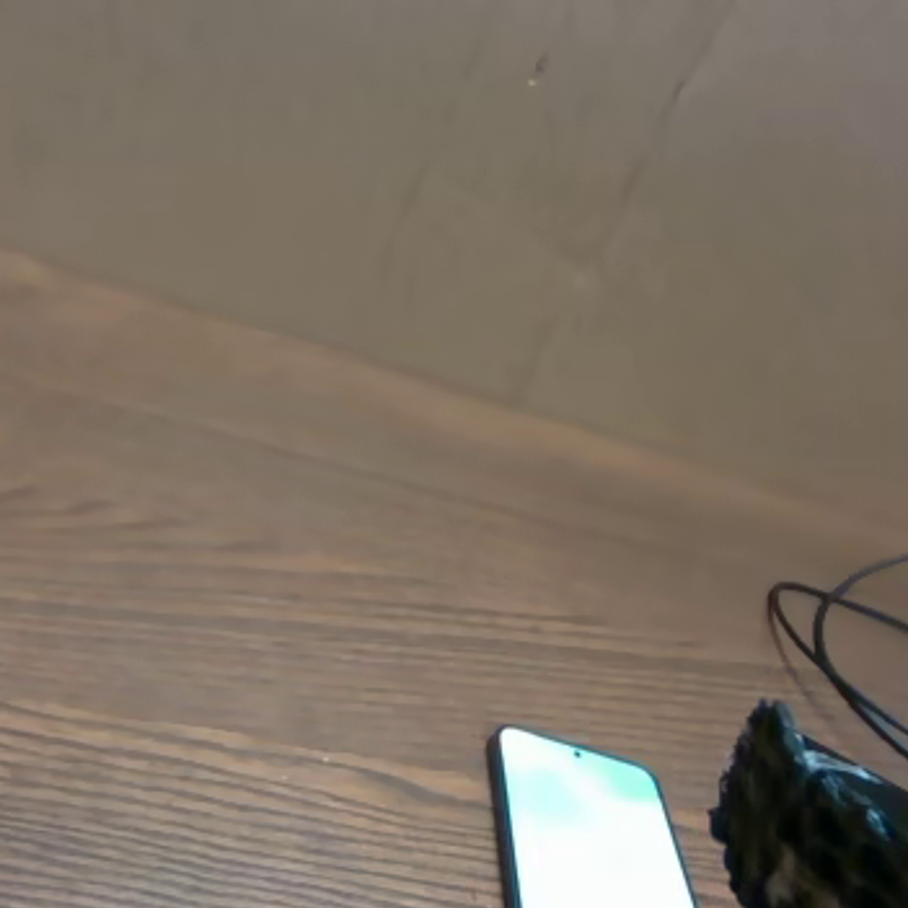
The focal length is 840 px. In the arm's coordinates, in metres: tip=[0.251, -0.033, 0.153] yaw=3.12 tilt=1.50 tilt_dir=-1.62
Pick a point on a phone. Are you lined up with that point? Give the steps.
Phone: pixel (585, 836)
Where the gripper would land if lowered vertically: below the image
Offset right in the image ≈ 0.162 m
Offset up in the image ≈ 0.138 m
Image right, in the arm's axes = (cos(yaw), sin(yaw)) = (cos(3.12), sin(3.12)) = (-1.000, 0.022)
Image up, in the arm's axes = (-sin(yaw), cos(yaw)) = (-0.022, -1.000)
Move = offset right * image right + offset up * image up = 0.162 * (-1.000, 0.022) + 0.138 * (-0.022, -1.000) = (-0.165, -0.134) m
Goal = tip + move = (0.251, -0.033) + (-0.165, -0.134) = (0.086, -0.167) m
Distance to move = sqrt((-0.165)^2 + (-0.134)^2) = 0.213 m
Lined up (within 0.02 m)? 0.213 >= 0.02, so no
